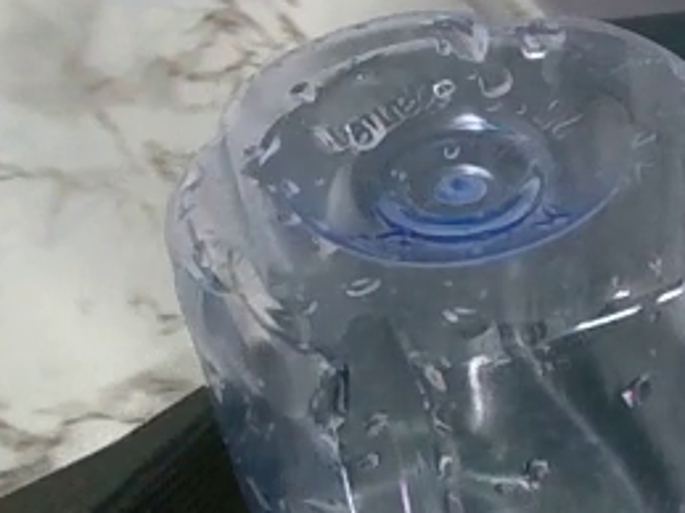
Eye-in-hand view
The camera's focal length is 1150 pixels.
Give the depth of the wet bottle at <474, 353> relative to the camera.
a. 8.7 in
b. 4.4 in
b. 4.4 in
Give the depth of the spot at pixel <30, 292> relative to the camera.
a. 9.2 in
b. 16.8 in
b. 16.8 in
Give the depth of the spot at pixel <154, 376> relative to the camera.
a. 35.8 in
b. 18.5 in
b. 18.5 in
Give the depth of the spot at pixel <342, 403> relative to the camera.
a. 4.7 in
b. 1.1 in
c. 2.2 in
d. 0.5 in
a. 4.7 in
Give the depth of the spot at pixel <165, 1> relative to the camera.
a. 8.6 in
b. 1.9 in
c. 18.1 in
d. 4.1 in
c. 18.1 in
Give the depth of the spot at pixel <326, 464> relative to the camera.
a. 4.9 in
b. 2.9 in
a. 4.9 in
